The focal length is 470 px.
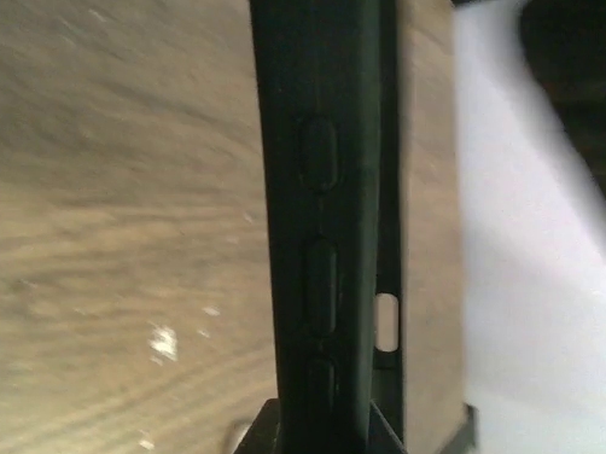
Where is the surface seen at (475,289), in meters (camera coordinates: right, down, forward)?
(0.305, 0.111, 0.826)

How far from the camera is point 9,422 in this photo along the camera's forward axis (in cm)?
21.2

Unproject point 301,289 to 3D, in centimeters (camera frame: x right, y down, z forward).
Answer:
(0.0, 0.8, 6.0)

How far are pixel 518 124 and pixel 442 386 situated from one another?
45.2cm

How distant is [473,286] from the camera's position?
827mm

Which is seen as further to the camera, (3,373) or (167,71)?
(167,71)

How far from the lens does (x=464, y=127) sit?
84.5cm

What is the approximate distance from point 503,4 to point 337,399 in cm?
91.5

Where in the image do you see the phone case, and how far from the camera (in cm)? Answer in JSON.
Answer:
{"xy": [316, 201], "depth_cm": 5.7}

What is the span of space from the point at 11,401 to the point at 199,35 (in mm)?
244

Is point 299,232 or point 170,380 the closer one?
point 299,232

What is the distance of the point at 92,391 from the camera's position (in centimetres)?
24.6

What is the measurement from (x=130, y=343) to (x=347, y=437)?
229 mm

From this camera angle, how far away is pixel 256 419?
0.079 meters

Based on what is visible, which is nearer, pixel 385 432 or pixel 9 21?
pixel 385 432

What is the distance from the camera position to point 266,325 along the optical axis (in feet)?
1.196

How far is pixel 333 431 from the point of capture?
6.6 centimetres

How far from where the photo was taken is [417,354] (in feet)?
2.009
